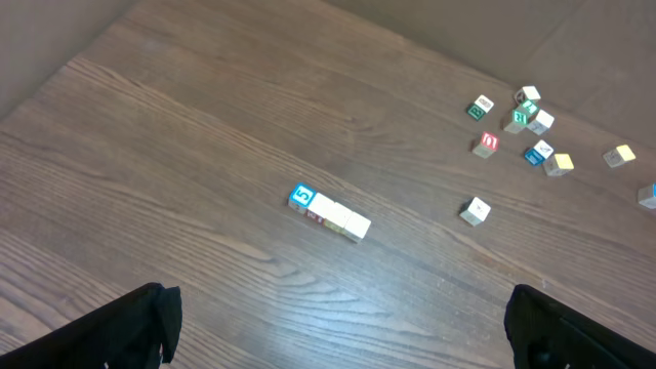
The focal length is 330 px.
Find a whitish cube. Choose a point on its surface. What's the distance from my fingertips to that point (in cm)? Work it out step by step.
Where the fingertips would meet: pixel (325, 303), depth ~ 9.5 cm
Whitish cube: pixel (477, 209), depth ~ 52.9 cm
Forward = object depth - fingertip depth = 52.9 - 9.5 = 43.4 cm
Right of the fingertips ~ 23.6 cm
Down from the fingertips ~ 0.5 cm
Total distance = sqrt(forward**2 + right**2 + down**2) = sqrt(43.4**2 + 23.6**2 + 0.5**2) = 49.4 cm
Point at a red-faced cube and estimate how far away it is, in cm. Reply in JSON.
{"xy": [486, 148], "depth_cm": 58.8}
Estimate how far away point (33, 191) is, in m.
0.457
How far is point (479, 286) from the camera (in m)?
0.508
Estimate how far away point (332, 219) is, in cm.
47.9
